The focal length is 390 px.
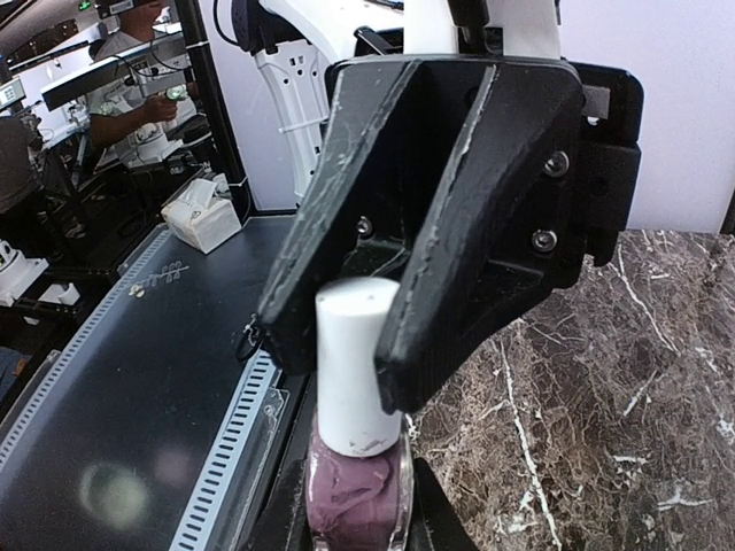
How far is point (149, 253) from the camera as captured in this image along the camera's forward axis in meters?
0.734

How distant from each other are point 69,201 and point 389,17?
3470 millimetres

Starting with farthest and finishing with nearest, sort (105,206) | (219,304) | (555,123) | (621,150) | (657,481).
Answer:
(105,206)
(219,304)
(657,481)
(621,150)
(555,123)

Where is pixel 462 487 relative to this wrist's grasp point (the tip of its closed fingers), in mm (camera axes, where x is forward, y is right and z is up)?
(231, 99, -146)

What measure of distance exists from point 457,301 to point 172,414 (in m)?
0.472

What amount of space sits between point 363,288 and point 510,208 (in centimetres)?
2.9

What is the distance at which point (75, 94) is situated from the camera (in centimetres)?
62.2

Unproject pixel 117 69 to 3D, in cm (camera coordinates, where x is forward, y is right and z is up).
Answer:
(65.5, -51.0, 44.2)

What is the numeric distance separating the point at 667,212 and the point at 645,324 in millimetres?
339

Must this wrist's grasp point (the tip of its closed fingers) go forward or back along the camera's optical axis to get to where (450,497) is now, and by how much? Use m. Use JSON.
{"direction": "forward", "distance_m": 0.226}

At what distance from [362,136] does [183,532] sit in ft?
1.340

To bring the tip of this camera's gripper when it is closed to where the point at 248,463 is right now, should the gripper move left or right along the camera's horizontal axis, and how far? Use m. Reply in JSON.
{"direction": "left", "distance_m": 0.113}

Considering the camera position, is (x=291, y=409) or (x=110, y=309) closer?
(x=291, y=409)

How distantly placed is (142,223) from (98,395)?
8.098 feet

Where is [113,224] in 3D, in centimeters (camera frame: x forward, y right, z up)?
(265.9, -189.8, 40.6)

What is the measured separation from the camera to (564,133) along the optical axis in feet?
0.235

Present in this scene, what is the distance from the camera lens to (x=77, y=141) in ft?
9.040

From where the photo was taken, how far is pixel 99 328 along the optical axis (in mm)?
574

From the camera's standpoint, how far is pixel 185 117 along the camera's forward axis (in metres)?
1.164

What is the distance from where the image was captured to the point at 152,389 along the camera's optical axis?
463 millimetres

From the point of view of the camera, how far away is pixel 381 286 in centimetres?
6.5

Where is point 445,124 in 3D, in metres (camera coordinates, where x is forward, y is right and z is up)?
(0.098, 0.024, 0.040)

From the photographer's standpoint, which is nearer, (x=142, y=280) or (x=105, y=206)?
(x=142, y=280)

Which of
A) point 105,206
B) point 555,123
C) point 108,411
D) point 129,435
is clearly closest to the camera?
point 555,123

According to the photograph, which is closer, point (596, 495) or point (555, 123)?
point (555, 123)

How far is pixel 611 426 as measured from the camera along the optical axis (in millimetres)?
336

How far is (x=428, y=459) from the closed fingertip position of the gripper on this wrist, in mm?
298
